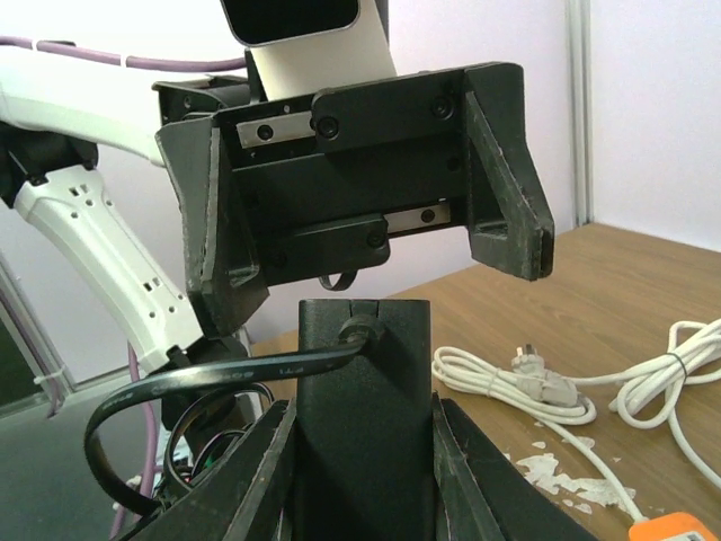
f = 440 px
**Question:** Give me the difference in range between point (89, 220) and point (412, 163), the first being farther. [meters] Tell me briefly.
**Answer:** by 0.227 metres

**Question:** depth check: point (678, 121) beyond point (496, 374)?
**Answer:** yes

**Question:** What depth does the camera see point (232, 370) at? [meters] Answer in a sentence.
**Answer:** Point (232, 370) sits about 0.080 metres away.

**Question:** I want to know how far point (552, 375) is from the camera. [meters] Tell me briefly.
**Answer:** Looks like 0.440 metres.

**Question:** Quick one: depth of point (347, 346)? [meters] Tell me briefly.
**Answer:** 0.078 metres, roughly.

**Question:** How far are point (412, 163) and point (496, 374) from each other? [meters] Answer in a sentence.
**Answer:** My estimate is 0.370 metres.

